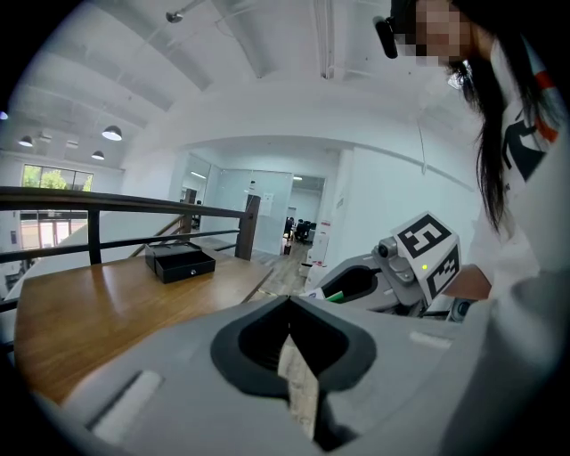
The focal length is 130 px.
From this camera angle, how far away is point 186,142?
6.550 ft

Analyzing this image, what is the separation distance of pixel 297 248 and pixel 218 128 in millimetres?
3858

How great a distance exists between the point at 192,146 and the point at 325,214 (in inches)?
127.33

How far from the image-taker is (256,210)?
6.243ft

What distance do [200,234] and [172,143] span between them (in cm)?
280.4

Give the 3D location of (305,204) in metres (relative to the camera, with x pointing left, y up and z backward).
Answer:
(-0.619, 0.727, -4.113)

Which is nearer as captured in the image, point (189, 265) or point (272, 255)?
point (189, 265)

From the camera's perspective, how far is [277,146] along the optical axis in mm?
3305

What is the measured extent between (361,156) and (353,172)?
0.253 metres

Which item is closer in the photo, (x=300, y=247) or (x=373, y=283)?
(x=373, y=283)

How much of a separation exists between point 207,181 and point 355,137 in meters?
3.969

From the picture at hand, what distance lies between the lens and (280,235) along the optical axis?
3623mm

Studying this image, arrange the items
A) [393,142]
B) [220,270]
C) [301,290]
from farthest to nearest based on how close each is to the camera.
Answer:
[301,290]
[393,142]
[220,270]

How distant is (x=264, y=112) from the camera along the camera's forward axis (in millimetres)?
1612

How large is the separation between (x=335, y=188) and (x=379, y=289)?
3.193 m

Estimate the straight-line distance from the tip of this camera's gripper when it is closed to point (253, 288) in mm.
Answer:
486

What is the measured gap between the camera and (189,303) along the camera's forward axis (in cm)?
32.5

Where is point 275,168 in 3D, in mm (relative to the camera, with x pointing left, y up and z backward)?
(276, 1572, -3396)

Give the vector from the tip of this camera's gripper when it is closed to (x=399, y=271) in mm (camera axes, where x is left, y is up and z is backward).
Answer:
(-126, 2, -17)

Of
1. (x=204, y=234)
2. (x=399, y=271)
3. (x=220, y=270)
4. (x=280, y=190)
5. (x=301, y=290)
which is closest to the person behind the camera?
(x=399, y=271)

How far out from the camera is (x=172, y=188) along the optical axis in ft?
8.539

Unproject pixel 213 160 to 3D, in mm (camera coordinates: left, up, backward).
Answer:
(2173, 2006, -3487)

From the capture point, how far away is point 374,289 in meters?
0.135

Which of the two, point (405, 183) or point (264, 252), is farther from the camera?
point (264, 252)

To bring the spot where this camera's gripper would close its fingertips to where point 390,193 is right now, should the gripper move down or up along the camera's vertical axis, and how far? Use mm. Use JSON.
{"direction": "up", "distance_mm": 468}

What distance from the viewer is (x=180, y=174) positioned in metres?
2.707

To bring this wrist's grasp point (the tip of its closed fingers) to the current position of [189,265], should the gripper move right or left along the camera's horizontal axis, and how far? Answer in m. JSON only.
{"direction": "left", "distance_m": 0.387}
